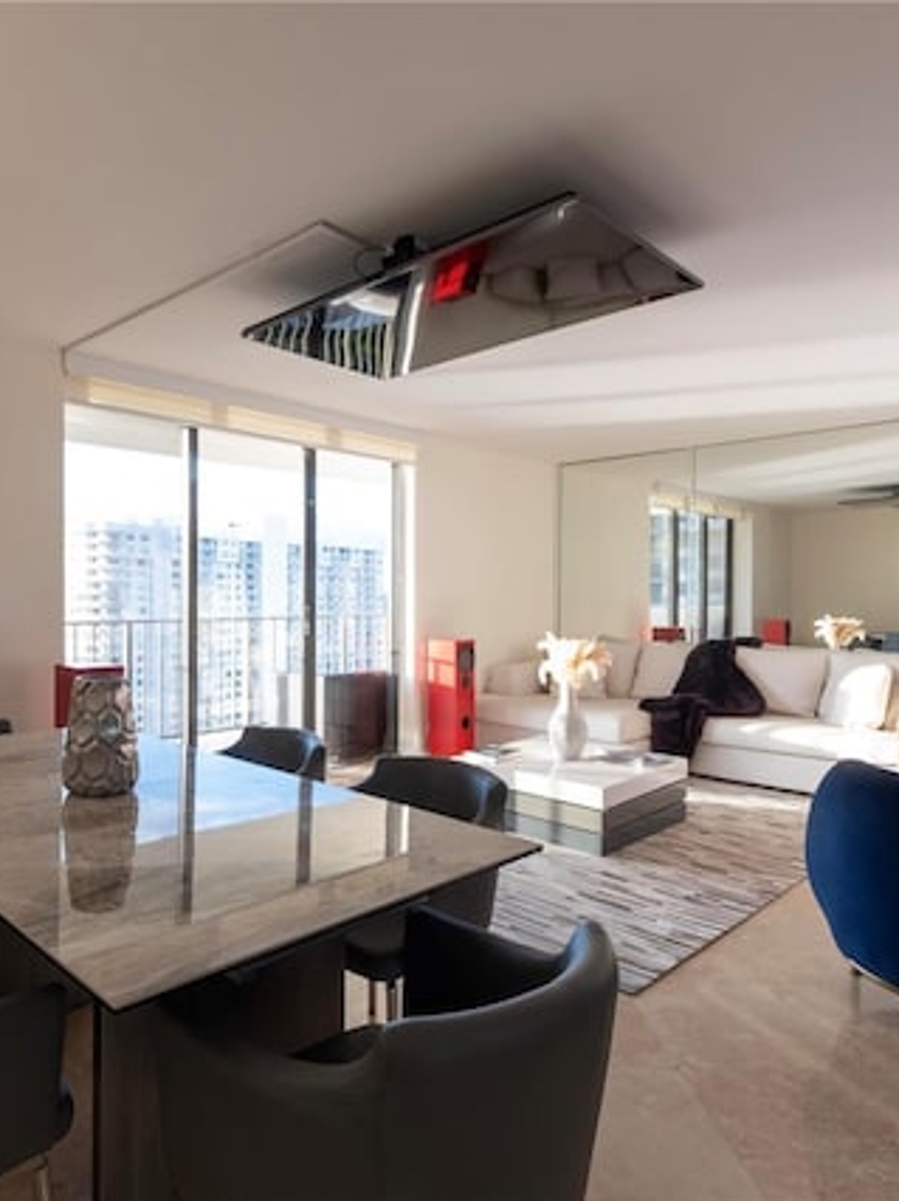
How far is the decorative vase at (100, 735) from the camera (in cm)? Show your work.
Endpoints: (100, 674), (100, 798)
Real span ≈ 29.8 cm
Apparent span = 798 - 674 = 124 px
Focal length ≈ 790 px
Distance from the camera = focal length · real span / apparent span = 790 · 29.8 / 124 = 189.9 cm
